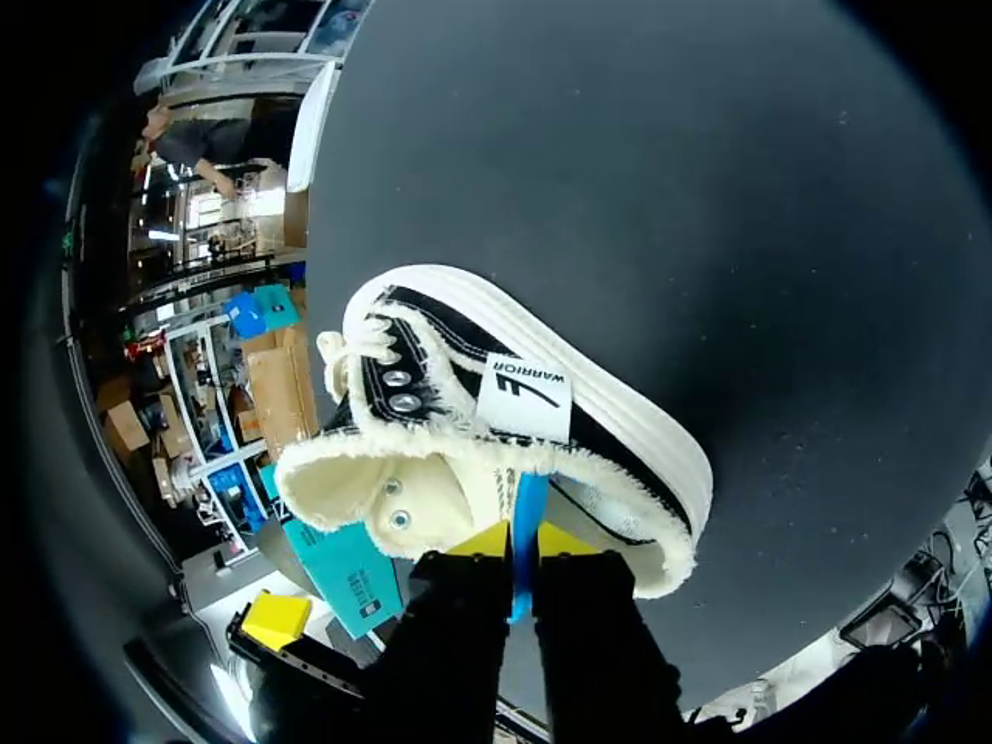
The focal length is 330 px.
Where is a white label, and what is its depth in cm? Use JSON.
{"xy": [524, 396], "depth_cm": 11.5}
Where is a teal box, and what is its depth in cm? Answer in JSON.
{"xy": [352, 574], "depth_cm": 40.9}
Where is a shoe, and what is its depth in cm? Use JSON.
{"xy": [422, 324], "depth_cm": 14.9}
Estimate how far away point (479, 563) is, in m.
0.074
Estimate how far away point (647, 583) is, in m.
0.106
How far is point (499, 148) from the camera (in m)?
0.144
